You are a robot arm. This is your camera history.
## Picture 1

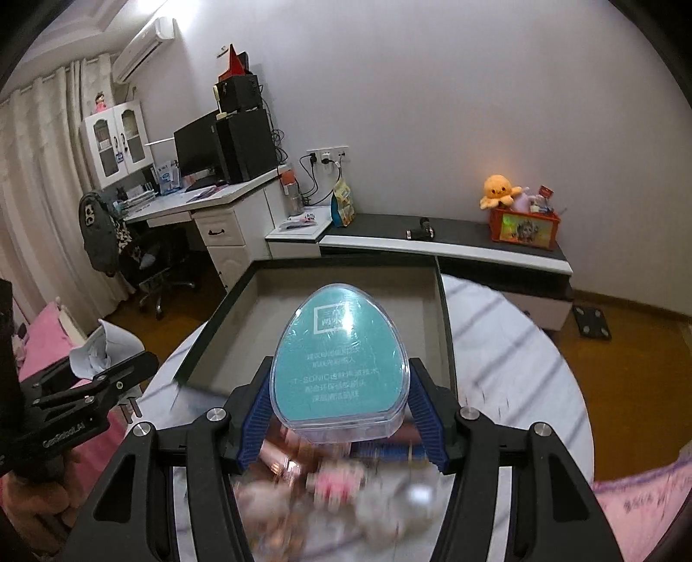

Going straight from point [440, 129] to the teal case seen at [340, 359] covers 1.3 m.
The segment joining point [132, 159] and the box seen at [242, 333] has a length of 2.4 m.
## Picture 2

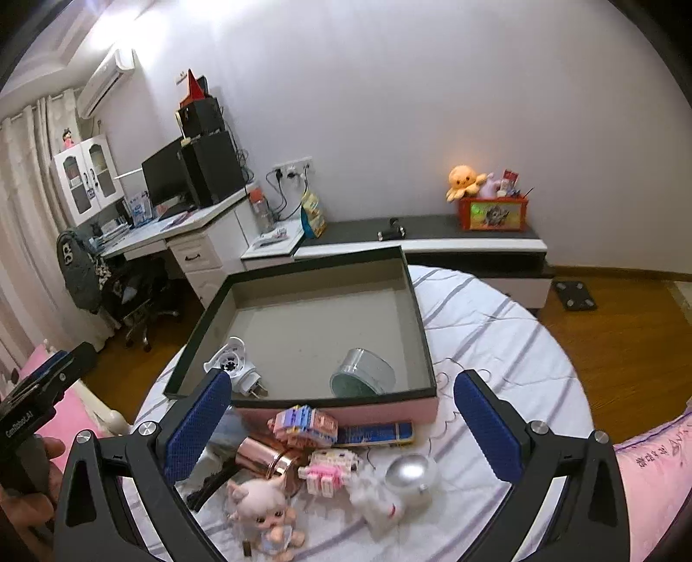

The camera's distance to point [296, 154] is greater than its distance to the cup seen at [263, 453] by 1.1 m.
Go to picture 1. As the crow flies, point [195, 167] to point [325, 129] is 0.9 m.
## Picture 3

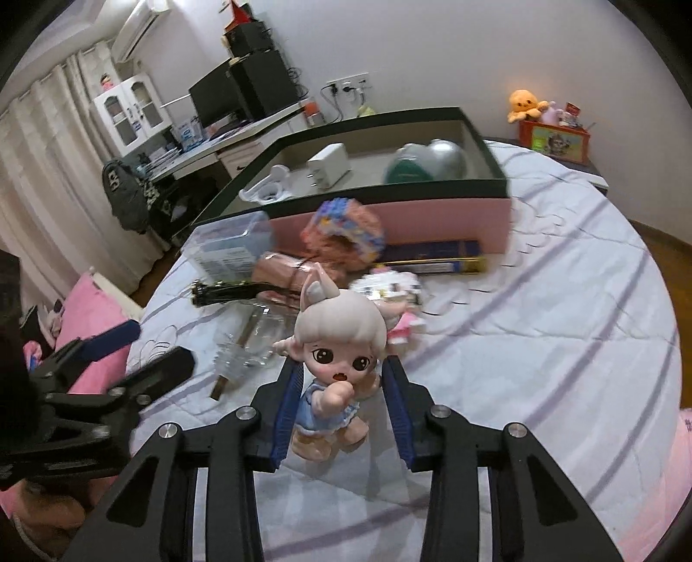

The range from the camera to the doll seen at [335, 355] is 0.1 m.
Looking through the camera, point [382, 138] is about 0.3 m away.
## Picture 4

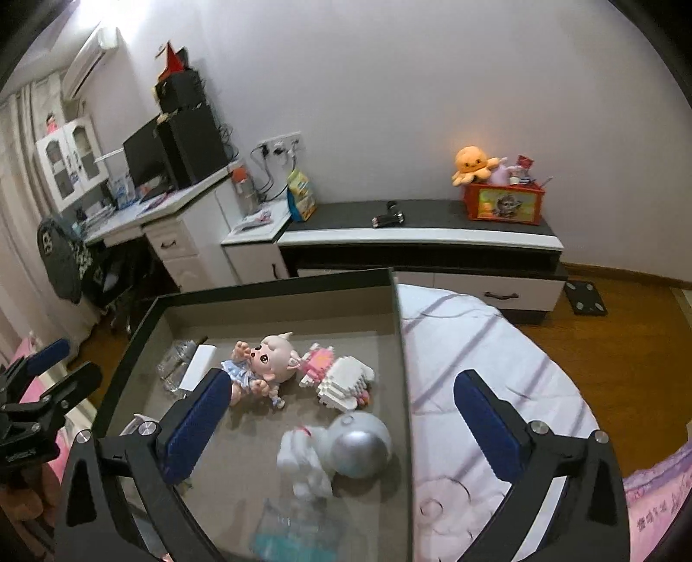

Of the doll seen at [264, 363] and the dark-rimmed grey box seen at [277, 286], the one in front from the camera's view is the doll.
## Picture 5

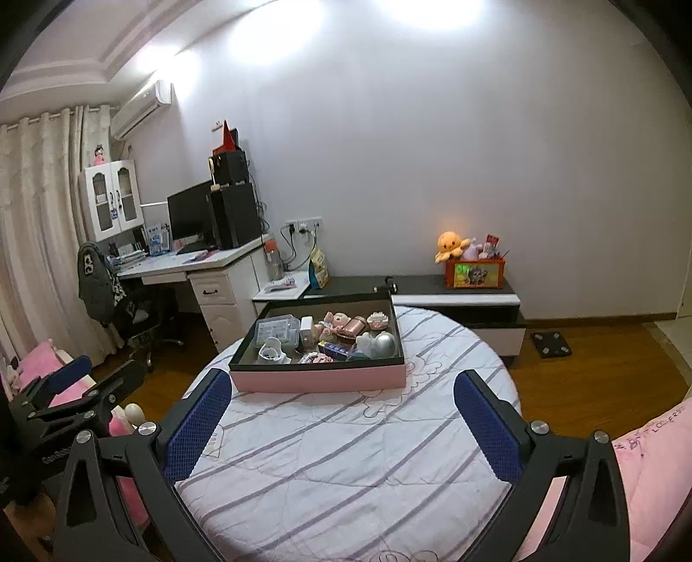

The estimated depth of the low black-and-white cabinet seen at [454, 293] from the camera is 1.3 m.
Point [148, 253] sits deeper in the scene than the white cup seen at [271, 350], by 1.6 m.
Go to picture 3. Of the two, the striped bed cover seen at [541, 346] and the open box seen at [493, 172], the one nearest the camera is the striped bed cover.
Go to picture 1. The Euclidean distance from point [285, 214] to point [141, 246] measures 1.1 m.
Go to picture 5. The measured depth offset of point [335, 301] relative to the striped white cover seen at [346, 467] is 0.3 m.
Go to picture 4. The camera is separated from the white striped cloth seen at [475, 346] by 0.2 m.
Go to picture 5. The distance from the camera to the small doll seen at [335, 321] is 0.5 m.
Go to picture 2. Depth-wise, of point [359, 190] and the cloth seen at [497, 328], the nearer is the cloth seen at [497, 328].
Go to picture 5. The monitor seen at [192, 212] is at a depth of 1.6 m.
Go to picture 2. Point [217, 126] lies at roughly 1.1 m from the camera.
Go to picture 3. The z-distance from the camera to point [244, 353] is 0.2 m.
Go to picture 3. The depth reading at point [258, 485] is 0.1 m.
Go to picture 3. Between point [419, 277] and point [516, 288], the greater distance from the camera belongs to point [419, 277].
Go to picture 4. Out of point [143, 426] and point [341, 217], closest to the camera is point [143, 426].
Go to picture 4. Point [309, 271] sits 1.2 m from the camera.
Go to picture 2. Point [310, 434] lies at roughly 0.2 m from the camera.
